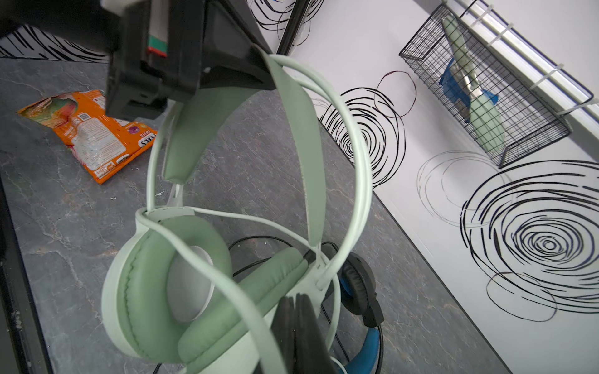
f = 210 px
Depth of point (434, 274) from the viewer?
That's 60.6 cm.
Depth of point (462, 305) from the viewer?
That's 61.4 cm.
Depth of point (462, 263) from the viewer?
That's 58.9 cm.
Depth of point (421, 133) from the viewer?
That's 58.3 cm.
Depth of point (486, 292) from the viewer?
That's 56.7 cm.
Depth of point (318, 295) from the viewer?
That's 13.1 cm.
